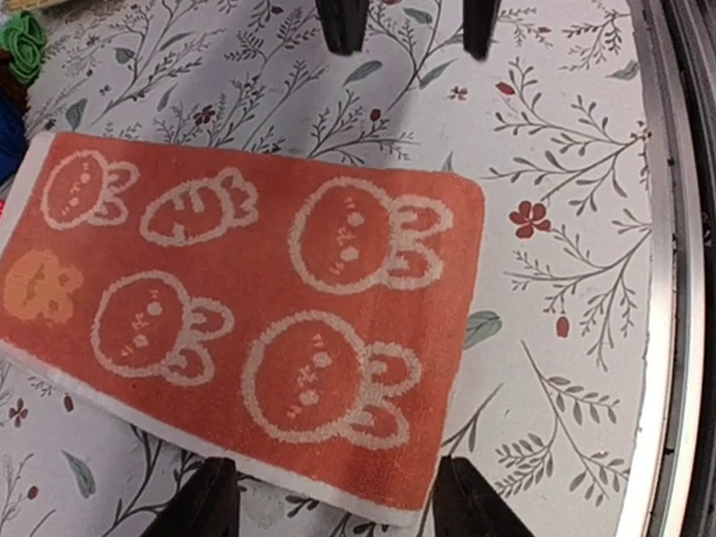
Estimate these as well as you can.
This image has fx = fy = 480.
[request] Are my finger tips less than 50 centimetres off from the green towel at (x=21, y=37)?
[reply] Yes.
